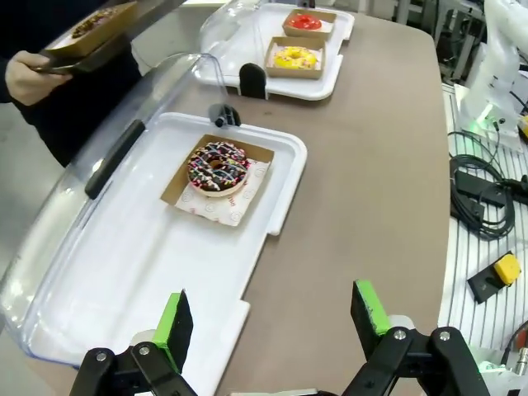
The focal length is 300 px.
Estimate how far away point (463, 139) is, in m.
0.691
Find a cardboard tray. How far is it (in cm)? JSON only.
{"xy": [103, 32], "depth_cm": 34.0}
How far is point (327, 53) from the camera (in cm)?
64.0
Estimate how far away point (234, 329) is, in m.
0.335
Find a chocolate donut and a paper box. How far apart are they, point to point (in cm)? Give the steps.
Chocolate donut: at (217, 167), depth ~ 45.0 cm
Paper box: at (314, 44), depth ~ 64.8 cm
Difference in the image plane ~ 38.0 cm
Depth difference = 64.8 - 45.0 = 19.8 cm
Straight-line distance = sqrt(difference in the image plane**2 + depth difference**2) = sqrt(38.0**2 + 19.8**2) = 42.8 cm
